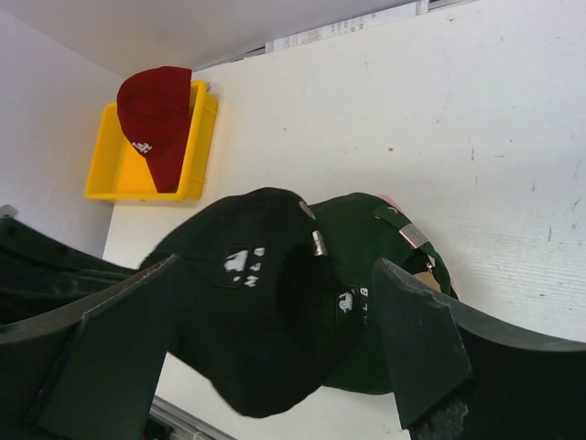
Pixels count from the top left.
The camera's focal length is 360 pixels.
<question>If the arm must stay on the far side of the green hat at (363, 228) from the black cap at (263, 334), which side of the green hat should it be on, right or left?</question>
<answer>right</answer>
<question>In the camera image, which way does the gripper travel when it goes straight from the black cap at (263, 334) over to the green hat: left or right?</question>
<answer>right</answer>
